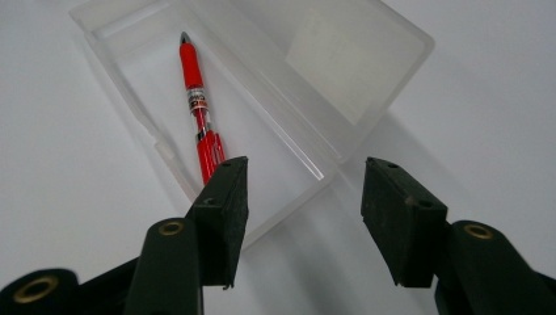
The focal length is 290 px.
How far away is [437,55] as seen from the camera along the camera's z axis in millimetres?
204

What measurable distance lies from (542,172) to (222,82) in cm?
20.7

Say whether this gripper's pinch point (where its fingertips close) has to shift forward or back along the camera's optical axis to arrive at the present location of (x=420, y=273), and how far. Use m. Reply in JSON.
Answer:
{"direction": "back", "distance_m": 0.039}

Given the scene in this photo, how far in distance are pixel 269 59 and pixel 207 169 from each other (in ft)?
0.314

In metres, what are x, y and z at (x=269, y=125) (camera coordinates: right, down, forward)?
(-0.005, -0.020, 0.183)

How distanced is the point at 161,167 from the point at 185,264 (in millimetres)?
129

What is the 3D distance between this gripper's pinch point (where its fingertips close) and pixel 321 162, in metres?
0.063

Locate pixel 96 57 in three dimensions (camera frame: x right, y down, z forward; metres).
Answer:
(-0.136, -0.075, 0.212)

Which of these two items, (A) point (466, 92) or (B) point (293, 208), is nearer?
(B) point (293, 208)

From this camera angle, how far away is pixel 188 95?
0.185 m

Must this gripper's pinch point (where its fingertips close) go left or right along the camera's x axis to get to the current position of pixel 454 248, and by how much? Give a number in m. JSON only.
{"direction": "right", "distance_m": 0.031}

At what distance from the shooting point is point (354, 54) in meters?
0.131

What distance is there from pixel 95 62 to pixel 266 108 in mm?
136

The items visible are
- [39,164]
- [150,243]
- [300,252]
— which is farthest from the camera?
[39,164]

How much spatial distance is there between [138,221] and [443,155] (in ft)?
0.603

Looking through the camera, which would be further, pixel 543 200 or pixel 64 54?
pixel 64 54

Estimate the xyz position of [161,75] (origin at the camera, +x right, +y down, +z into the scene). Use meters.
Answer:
(-0.083, -0.058, 0.203)

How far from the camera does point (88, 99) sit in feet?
0.644

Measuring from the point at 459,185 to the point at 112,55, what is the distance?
0.252 m

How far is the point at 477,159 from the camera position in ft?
0.561

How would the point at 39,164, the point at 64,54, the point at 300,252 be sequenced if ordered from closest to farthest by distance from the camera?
1. the point at 300,252
2. the point at 39,164
3. the point at 64,54

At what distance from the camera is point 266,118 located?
186 millimetres

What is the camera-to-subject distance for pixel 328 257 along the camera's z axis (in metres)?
0.150

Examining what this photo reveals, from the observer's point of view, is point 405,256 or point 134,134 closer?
point 405,256

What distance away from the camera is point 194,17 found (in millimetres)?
226

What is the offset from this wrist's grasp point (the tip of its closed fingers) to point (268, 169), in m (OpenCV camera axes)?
(-0.014, 0.001, 0.058)

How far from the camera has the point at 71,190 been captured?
168 millimetres
